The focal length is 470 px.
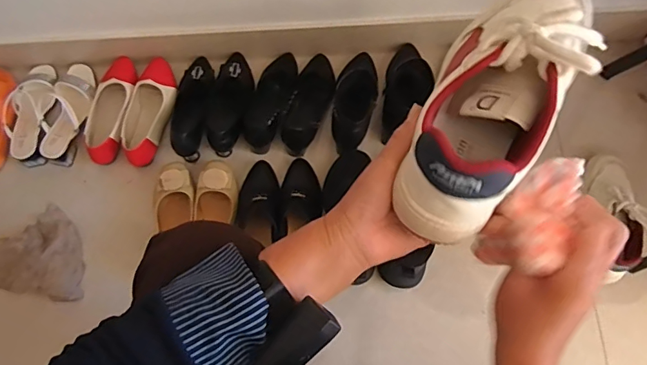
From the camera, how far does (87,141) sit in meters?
0.925

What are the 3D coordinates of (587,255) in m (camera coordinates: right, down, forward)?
(0.187, 0.053, 0.350)

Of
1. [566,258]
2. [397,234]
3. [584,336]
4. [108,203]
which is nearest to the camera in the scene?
[566,258]

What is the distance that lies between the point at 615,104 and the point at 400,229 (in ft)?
3.006

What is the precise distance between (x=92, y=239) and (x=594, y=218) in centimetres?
91.0

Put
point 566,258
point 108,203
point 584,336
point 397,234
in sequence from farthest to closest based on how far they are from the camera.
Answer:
point 108,203 → point 584,336 → point 397,234 → point 566,258

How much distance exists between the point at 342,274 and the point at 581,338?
2.250 feet

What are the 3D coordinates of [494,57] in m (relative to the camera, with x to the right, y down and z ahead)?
(0.119, -0.087, 0.348)

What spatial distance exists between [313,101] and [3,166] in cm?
67.4

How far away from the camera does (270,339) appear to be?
358 millimetres

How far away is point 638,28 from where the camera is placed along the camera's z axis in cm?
108.3

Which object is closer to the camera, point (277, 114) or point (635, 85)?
point (277, 114)

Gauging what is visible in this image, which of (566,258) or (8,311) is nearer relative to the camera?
(566,258)

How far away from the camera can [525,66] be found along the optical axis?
0.377 m

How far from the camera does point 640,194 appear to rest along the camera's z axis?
1110mm

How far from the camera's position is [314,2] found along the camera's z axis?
100.4cm

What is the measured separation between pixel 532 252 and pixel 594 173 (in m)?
0.695

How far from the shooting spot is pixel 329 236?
38.9 centimetres

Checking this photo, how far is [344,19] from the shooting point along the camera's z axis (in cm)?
103.9

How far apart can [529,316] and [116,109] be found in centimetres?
89.0

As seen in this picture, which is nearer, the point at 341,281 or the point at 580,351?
the point at 341,281

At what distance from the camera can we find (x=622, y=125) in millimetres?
1106

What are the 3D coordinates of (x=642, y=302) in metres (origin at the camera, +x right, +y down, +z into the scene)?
(0.614, 0.232, 0.954)
